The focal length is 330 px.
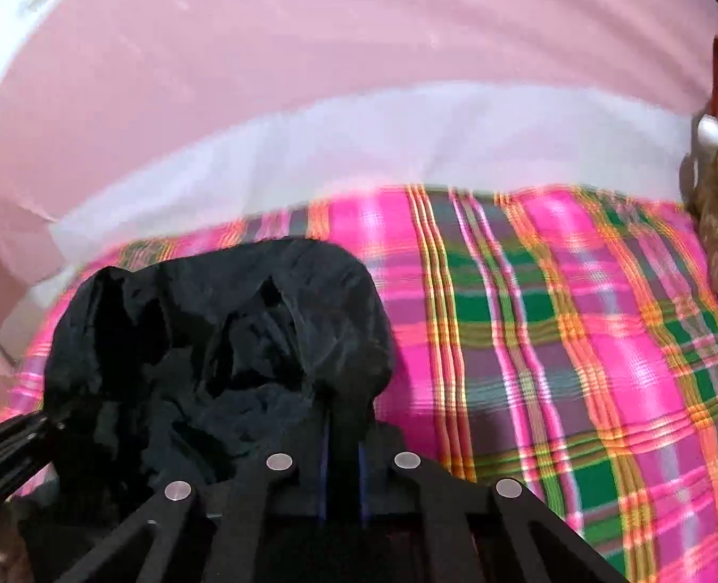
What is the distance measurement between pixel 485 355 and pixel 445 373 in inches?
1.65

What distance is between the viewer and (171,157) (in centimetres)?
44.9

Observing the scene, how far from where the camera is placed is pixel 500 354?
26.8 centimetres

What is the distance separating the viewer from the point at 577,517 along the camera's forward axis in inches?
5.88

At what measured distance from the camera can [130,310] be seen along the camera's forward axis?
0.20 m

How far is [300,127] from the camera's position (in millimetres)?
423

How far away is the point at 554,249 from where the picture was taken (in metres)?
0.35

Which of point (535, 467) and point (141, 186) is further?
point (141, 186)

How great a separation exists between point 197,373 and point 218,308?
55 millimetres

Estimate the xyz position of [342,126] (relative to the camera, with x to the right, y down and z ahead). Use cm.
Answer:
(-2.0, -23.1, 41.9)

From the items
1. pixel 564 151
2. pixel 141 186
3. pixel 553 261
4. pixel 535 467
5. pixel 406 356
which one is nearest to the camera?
pixel 535 467

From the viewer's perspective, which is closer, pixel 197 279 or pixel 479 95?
pixel 197 279

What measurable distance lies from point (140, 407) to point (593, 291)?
0.45 m

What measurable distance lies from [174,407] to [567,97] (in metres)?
0.59

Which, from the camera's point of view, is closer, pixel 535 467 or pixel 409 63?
pixel 535 467

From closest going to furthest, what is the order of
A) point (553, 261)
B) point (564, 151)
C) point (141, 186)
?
point (553, 261)
point (564, 151)
point (141, 186)

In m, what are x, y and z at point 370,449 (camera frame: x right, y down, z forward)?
(0.003, 0.041, 0.079)

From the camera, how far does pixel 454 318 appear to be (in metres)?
0.30

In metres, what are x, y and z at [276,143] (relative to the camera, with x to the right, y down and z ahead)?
(-0.118, -0.221, 0.439)

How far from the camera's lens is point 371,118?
1.341ft

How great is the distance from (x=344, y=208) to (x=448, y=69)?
0.827 ft

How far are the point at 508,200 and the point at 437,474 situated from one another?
1.506ft

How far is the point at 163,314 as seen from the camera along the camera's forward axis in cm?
21.8
